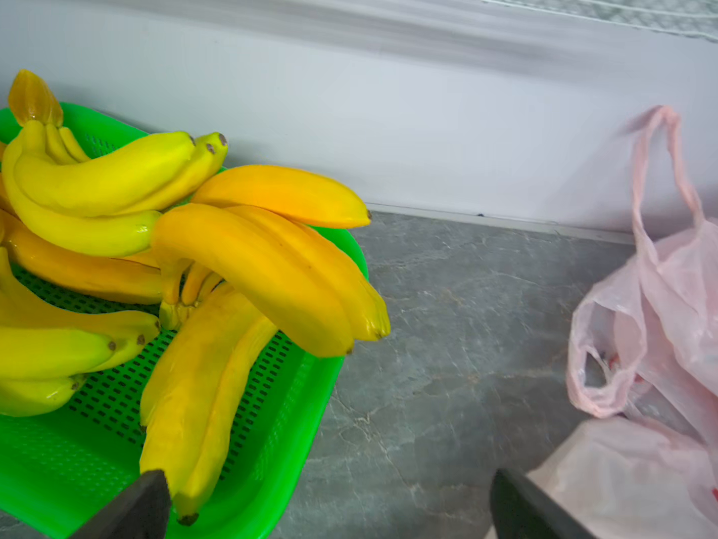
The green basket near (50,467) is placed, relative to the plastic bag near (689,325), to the left in this shot.
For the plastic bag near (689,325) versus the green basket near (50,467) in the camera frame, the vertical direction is up.
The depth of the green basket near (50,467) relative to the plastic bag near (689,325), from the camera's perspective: closer.
